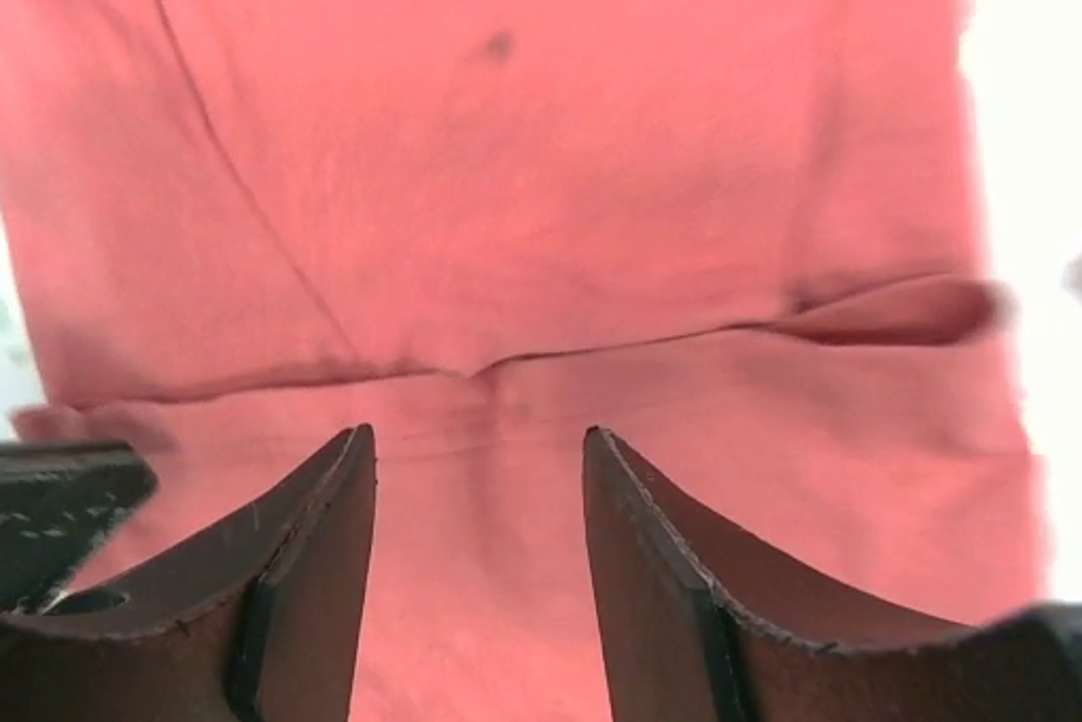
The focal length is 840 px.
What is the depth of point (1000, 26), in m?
0.170
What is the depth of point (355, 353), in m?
0.224
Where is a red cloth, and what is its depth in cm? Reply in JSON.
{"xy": [482, 143], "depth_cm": 20.1}
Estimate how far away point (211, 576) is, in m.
0.082
